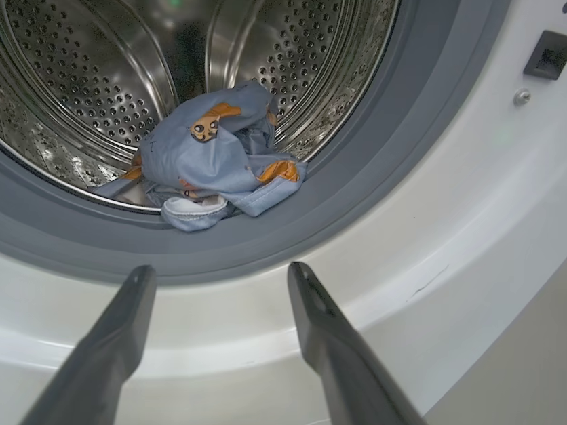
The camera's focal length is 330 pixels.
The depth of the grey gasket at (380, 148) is 8.2 in.
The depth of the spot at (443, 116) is 7.9 in.
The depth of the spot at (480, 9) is 6.8 in.
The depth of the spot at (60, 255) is 8.0 in.
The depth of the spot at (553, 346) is 28.2 in.
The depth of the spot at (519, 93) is 8.0 in.
